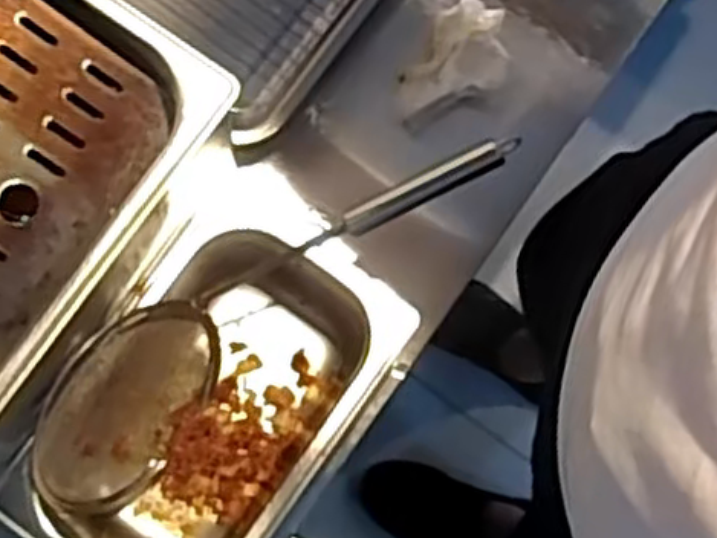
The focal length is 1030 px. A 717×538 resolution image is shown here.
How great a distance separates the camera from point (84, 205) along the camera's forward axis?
0.594m

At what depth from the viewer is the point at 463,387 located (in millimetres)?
1549

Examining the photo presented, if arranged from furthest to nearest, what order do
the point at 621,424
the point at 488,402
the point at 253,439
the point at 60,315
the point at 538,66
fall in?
the point at 488,402 → the point at 538,66 → the point at 253,439 → the point at 60,315 → the point at 621,424

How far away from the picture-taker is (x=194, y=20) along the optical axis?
2.659ft

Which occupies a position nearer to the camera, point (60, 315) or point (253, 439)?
point (60, 315)

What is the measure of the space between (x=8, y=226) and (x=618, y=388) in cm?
35.0

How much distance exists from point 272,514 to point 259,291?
7.00 inches

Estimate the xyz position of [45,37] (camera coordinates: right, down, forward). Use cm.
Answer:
(-17.8, -13.2, 57.5)

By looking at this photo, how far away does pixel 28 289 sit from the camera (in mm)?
593

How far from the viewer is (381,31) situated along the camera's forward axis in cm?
80.7

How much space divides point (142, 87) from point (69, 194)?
7.6 centimetres

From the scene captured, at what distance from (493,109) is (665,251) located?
0.427 metres

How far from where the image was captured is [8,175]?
22.73 inches

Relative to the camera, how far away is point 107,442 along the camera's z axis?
0.707 metres

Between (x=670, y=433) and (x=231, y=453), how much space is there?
1.339 ft

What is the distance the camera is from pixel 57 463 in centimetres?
64.7

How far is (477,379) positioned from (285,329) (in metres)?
0.830

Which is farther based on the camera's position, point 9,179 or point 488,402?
point 488,402

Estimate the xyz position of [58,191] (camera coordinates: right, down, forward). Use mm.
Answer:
(-174, -45, 588)

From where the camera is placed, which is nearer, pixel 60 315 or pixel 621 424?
pixel 621 424

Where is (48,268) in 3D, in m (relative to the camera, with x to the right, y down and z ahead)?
(-0.182, -0.001, 0.593)

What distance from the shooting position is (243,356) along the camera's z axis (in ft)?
2.502

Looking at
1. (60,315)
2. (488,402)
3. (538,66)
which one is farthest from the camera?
(488,402)
